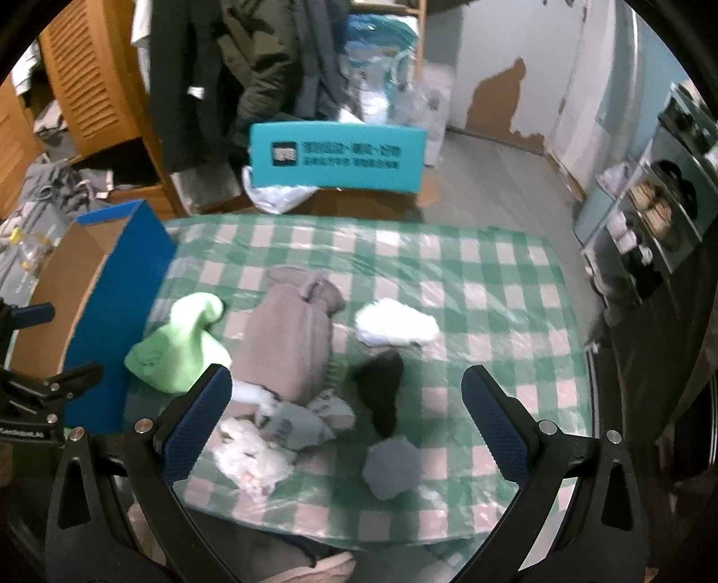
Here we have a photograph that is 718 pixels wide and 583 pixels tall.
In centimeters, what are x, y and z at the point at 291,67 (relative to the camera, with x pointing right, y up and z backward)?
(-10.1, 39.7, -36.7)

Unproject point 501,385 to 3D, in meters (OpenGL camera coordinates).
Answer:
(0.180, -0.112, -0.276)

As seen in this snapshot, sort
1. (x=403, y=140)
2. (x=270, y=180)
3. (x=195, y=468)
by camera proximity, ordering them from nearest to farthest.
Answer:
1. (x=195, y=468)
2. (x=403, y=140)
3. (x=270, y=180)

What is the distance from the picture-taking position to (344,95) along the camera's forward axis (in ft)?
1.426

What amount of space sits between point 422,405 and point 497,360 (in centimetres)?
10.9

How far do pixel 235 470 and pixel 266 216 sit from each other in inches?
13.32

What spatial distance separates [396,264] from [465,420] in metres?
0.216

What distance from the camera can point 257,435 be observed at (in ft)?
0.652

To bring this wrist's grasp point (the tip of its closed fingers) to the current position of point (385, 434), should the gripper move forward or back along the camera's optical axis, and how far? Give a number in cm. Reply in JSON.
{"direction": "forward", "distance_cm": 11.1}

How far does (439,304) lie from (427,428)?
154mm

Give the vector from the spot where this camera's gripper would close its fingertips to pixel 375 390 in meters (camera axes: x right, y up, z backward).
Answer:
(0.026, -0.061, -0.127)

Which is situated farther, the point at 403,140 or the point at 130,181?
the point at 130,181

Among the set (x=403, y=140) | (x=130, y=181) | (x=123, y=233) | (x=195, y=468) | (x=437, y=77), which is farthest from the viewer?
(x=130, y=181)

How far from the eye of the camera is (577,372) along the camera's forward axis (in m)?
0.255

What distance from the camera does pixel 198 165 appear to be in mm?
565

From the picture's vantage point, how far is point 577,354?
26.7 centimetres

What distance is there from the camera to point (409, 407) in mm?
274

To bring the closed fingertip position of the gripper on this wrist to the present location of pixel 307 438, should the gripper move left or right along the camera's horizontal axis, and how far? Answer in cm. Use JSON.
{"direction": "left", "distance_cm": 3.4}

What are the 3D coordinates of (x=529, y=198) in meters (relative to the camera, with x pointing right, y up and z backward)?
(0.853, 0.431, -1.043)

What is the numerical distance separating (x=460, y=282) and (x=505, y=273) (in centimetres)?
7.4

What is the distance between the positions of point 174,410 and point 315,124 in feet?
1.671

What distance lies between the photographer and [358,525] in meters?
0.185

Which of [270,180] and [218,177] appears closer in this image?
[270,180]

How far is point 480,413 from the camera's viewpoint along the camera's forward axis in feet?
0.277

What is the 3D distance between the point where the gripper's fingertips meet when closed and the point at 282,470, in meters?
0.133

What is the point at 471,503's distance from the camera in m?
0.196

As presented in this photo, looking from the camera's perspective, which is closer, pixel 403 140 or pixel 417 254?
pixel 417 254
